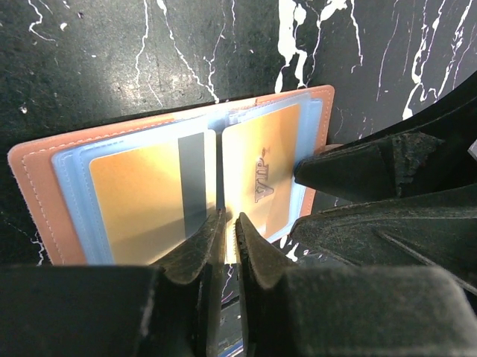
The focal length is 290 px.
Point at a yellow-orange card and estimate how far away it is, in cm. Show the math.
Position in the image: (154, 190)
Edges: (102, 216), (215, 187)
Size in the image = sqrt((215 - 102)^2 + (216 - 187)^2) = 117 px
True size ≈ 5.3 cm
Distance = focal length * true size / size in the image = 290 * 5.3 / 117 = 13.1 cm
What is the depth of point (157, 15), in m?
0.10
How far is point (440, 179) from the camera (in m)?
0.16
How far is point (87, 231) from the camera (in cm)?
11.5
